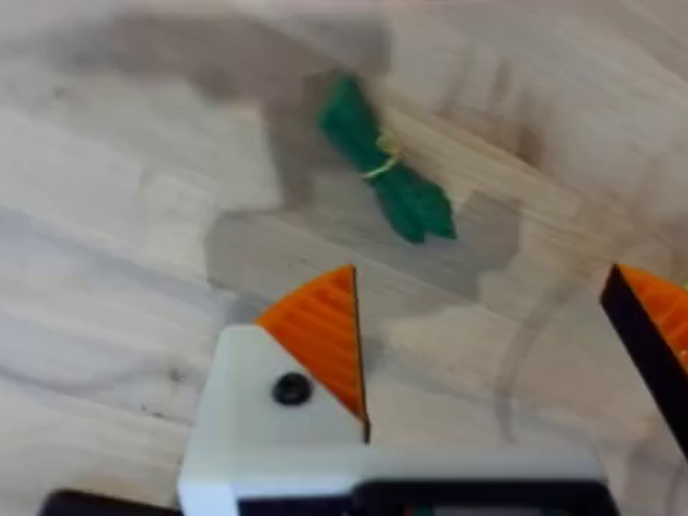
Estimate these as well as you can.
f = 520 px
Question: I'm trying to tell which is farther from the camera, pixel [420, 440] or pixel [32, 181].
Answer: Pixel [420, 440]

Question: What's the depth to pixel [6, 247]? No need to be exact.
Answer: 10 inches

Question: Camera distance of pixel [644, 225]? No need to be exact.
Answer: 14 inches

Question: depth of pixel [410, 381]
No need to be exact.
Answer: 13 inches

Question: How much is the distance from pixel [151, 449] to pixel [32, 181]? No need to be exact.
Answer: 6 inches

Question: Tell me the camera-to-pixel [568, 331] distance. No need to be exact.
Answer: 14 inches

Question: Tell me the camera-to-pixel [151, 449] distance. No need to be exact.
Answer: 12 inches

